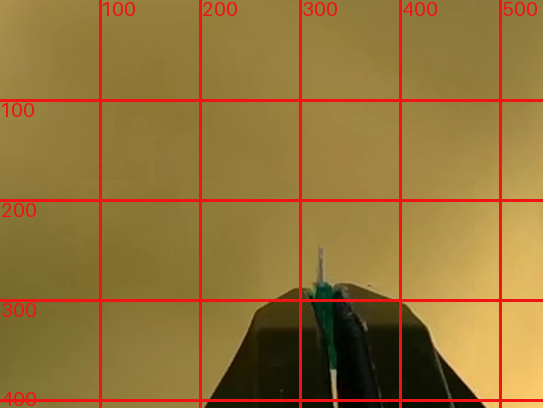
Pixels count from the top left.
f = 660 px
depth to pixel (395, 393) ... 67 mm
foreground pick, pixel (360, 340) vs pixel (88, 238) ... pixel (360, 340)
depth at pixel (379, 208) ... 118 mm
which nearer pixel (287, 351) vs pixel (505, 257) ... pixel (287, 351)
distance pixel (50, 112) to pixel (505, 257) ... 86 mm
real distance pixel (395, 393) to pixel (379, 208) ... 55 mm
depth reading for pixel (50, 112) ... 106 mm
